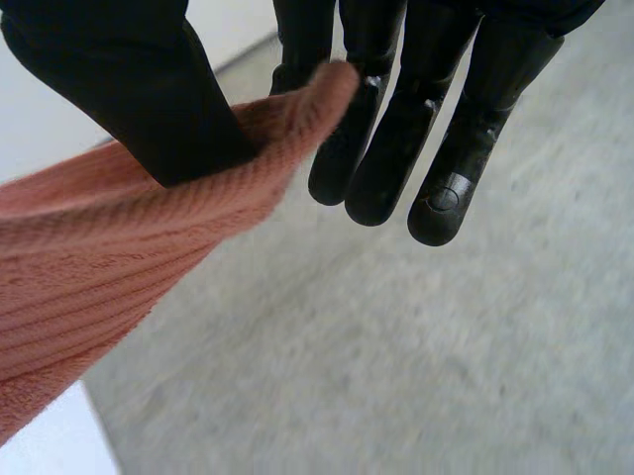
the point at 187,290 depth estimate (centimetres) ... 77.2
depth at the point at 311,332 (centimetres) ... 70.7
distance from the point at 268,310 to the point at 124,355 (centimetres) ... 29.0
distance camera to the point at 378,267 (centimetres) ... 73.6
